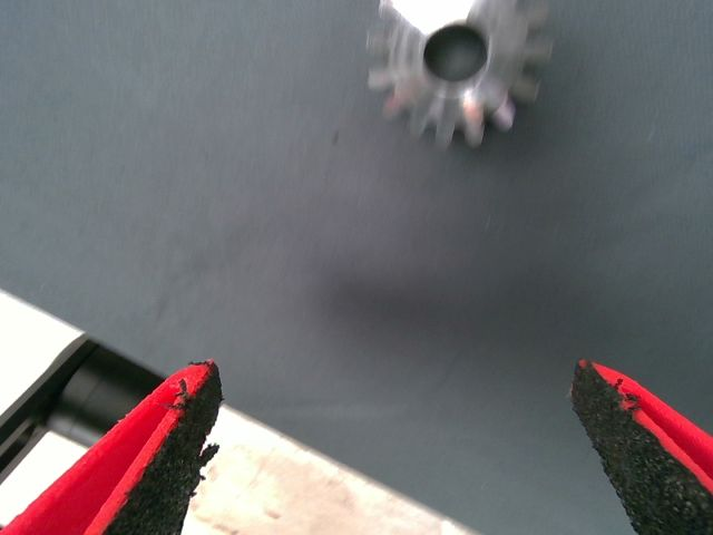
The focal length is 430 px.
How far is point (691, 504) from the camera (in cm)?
6.4
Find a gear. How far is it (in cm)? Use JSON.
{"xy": [459, 69], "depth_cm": 11.6}
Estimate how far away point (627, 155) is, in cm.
12.5
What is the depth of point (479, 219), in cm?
14.2
